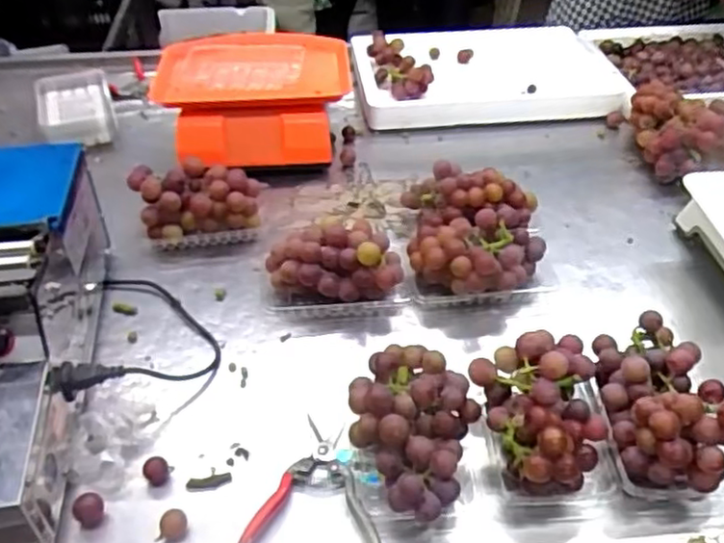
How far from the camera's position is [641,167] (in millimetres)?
1034

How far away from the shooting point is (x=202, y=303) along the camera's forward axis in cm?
82.6

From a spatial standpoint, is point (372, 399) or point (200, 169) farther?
point (200, 169)

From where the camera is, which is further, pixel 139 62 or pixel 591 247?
pixel 139 62

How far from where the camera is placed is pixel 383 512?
0.616 metres

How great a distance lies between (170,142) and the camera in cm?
109.7

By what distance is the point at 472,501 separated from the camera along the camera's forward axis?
618 millimetres

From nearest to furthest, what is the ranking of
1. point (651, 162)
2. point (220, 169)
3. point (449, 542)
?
point (449, 542) < point (220, 169) < point (651, 162)

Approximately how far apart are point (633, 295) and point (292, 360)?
0.431 meters

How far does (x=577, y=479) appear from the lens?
595 mm

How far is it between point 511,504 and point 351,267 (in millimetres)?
307

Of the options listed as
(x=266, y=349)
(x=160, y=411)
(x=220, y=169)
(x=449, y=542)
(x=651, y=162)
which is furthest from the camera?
(x=651, y=162)

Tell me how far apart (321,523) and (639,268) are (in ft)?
1.737

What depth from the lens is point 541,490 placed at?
60.3cm

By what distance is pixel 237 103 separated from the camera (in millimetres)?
985

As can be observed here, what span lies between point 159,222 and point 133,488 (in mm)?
372

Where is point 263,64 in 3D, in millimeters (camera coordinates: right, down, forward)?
(-156, -326, 1061)

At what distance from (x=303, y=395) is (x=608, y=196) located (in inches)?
22.32

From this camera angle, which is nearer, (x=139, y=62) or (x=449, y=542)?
(x=449, y=542)

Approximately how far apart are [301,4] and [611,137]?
1.688m

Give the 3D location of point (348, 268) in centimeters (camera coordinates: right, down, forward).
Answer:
(-1.6, -0.4, 77.4)

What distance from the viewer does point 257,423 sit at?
69.4 cm

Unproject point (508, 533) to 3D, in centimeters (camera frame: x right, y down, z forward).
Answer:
(13.3, 23.7, 60.6)
